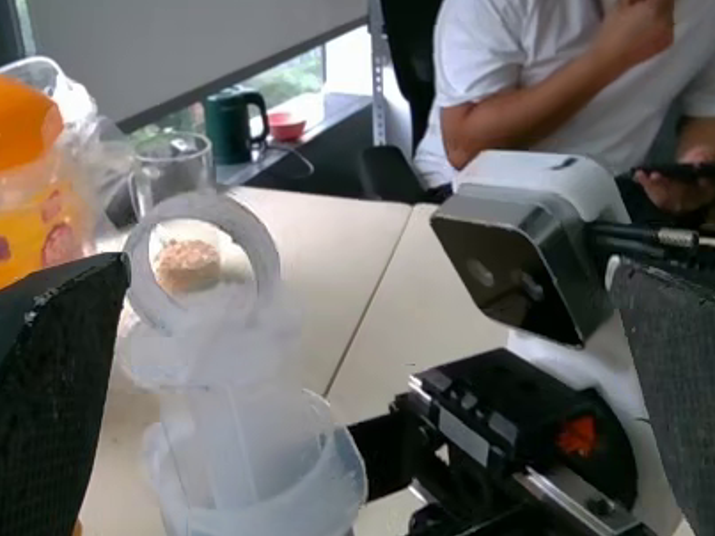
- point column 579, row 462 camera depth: 18.0 cm
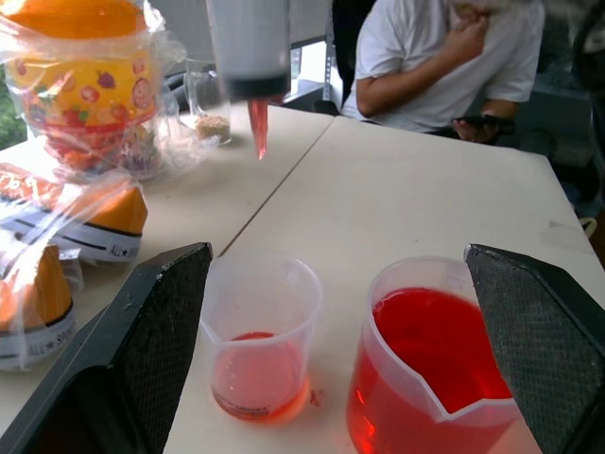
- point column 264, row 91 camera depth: 18.8 cm
